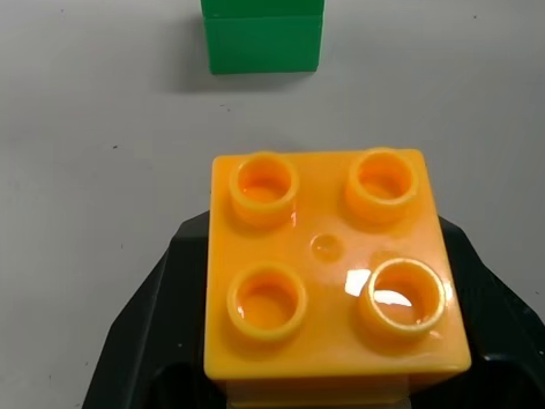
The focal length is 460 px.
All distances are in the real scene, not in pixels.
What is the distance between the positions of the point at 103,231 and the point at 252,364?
0.067 m

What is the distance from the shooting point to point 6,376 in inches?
3.70

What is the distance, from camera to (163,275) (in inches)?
2.91

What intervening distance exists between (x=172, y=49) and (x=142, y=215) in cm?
6.3

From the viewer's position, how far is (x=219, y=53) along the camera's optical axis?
0.131 meters

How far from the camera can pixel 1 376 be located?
3.70 inches

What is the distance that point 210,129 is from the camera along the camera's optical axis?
0.427 ft

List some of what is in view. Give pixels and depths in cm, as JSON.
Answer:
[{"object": "glossy yellow-orange plastic brick", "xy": [335, 265], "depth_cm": 6.4}]

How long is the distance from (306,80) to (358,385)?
99 millimetres

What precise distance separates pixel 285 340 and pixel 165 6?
0.138 meters

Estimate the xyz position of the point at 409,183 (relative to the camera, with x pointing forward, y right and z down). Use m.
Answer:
(0.068, 0.020, -0.003)

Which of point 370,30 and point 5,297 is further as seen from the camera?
point 370,30

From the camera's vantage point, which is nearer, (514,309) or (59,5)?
(514,309)

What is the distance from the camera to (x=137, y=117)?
13.2 centimetres

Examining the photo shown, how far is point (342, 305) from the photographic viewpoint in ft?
0.203

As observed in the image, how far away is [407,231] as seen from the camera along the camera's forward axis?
0.221ft

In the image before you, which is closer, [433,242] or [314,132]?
[433,242]

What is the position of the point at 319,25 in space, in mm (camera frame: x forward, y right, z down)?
(124, 13, -49)
